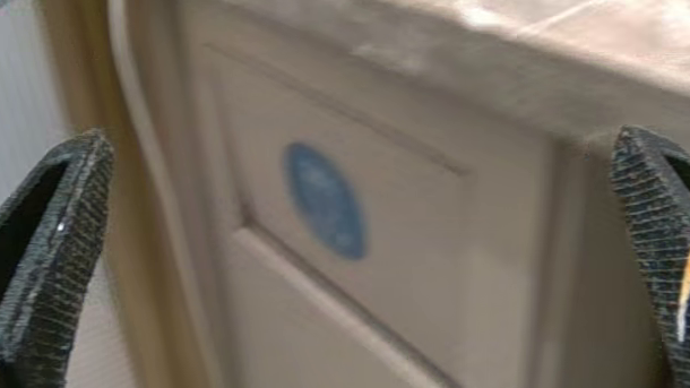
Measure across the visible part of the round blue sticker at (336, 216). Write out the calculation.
Real size: about 10.8 cm
Endpoints: (289, 144), (362, 256)
Size in pixels = sqrt((362 - 289)^2 + (256 - 144)^2) = 134 px
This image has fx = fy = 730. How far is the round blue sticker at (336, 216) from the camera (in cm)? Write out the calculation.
Depth = focal length * real size / size in pixels = 730 * 10.8 / 134 = 58.8 cm
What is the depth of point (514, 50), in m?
0.31
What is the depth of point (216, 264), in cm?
80.9
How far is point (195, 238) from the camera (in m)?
0.78
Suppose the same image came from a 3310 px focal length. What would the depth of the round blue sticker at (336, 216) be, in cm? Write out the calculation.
Depth = focal length * real size / size in pixels = 3310 * 10.8 / 134 = 266.8 cm
